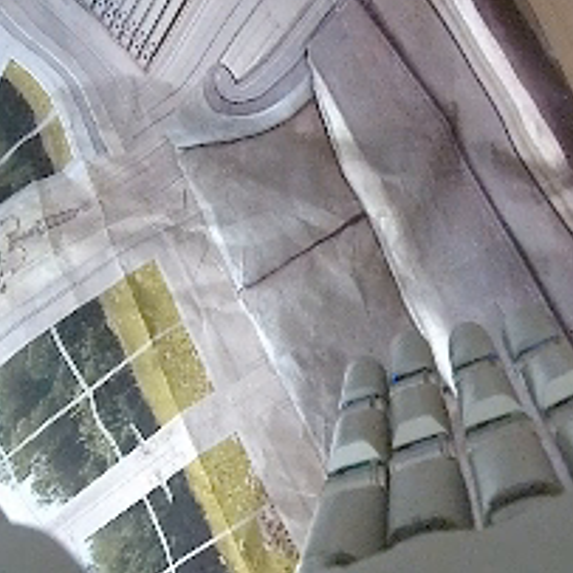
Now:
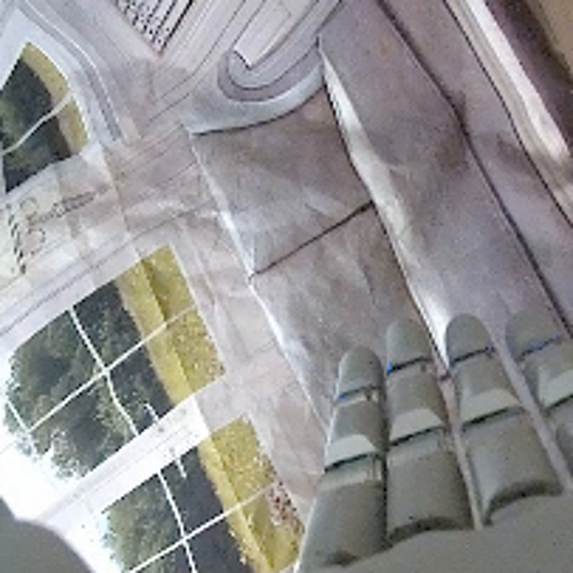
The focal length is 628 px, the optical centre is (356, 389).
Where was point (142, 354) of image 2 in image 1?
[127, 373]
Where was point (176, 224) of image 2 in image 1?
[162, 239]
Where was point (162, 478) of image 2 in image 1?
[148, 503]
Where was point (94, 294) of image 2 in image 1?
[77, 312]
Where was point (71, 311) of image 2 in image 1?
[53, 330]
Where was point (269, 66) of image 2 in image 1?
[257, 79]
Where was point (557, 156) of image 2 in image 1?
[553, 162]
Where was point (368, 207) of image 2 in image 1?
[360, 218]
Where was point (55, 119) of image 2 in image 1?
[38, 137]
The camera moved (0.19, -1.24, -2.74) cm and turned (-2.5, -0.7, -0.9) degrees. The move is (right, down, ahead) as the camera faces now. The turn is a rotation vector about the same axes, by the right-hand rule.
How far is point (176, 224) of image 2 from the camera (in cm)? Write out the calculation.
In image 1: (162, 239)
Lens distortion: small, but non-square pixels can throw off triangulation
Depth by eye ≈ 67.9 cm
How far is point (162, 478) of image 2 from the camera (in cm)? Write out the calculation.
In image 1: (148, 503)
Lens distortion: small, but non-square pixels can throw off triangulation
Depth by eye ≈ 66.6 cm
